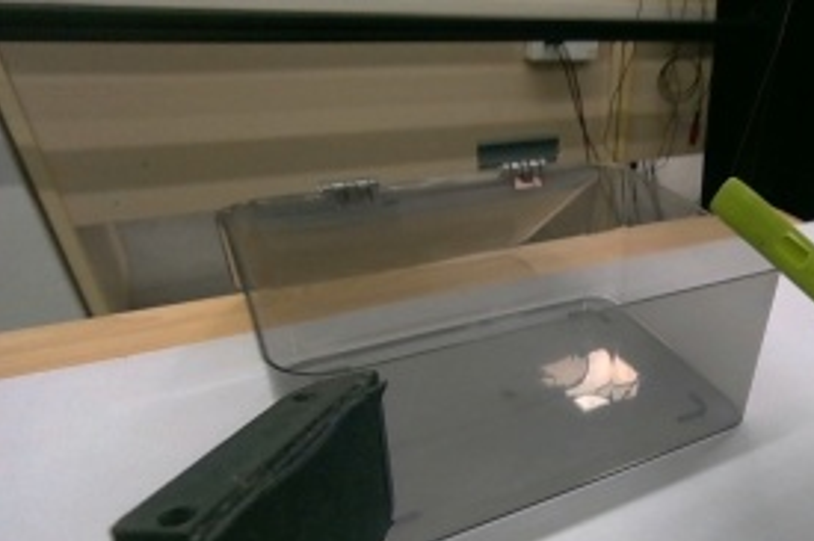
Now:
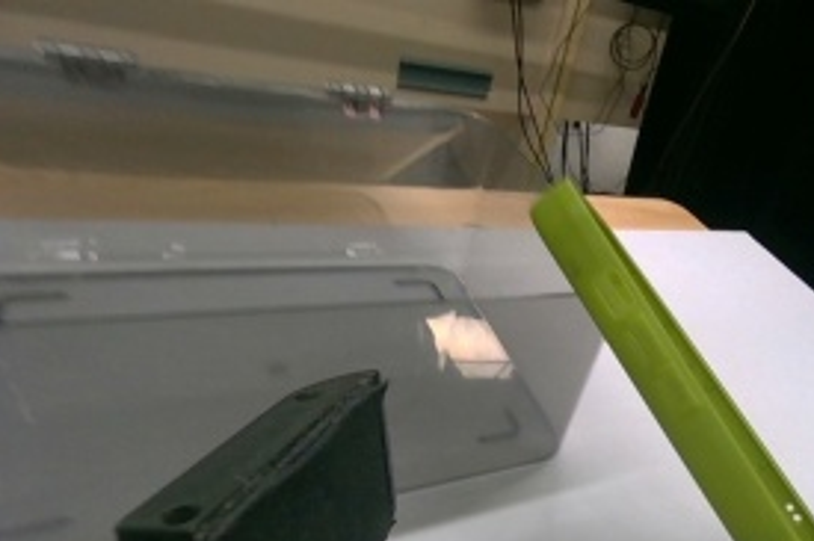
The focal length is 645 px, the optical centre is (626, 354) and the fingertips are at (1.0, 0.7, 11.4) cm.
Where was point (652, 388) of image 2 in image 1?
out of view
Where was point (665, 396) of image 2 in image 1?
out of view
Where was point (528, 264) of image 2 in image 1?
[679, 275]
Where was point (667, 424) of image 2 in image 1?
out of view
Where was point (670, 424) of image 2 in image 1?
out of view
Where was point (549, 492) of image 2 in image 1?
[747, 449]
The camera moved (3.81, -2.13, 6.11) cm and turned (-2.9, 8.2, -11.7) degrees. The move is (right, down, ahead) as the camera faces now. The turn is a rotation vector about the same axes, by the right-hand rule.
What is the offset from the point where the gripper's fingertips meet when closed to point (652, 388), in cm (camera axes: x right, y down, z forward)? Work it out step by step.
Same point in image 1: out of view, so can't triangulate
Depth ≈ 16.2 cm
Right of the camera = (x - centre x) · depth / focal length = (652 - 626) · 16.2 / 645 = 0.7 cm
Down from the camera = (y - centre y) · depth / focal length = (388 - 354) · 16.2 / 645 = 0.9 cm
From the fingertips = (right, down, depth) - fingertips = (0.7, 0.9, 16.2) - (1.0, 0.7, 11.4) = (-0.3, 0.2, 4.8) cm
Would the fingertips close on that exact spot? no
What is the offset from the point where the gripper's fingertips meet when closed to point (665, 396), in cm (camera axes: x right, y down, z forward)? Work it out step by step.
Same point in image 1: out of view, so can't triangulate
Depth ≈ 16.0 cm
Right of the camera = (x - centre x) · depth / focal length = (665 - 626) · 16.0 / 645 = 1.0 cm
Down from the camera = (y - centre y) · depth / focal length = (396 - 354) · 16.0 / 645 = 1.0 cm
From the fingertips = (right, down, depth) - fingertips = (1.0, 1.0, 16.0) - (1.0, 0.7, 11.4) = (0.0, 0.3, 4.6) cm
Would the fingertips close on that exact spot? no
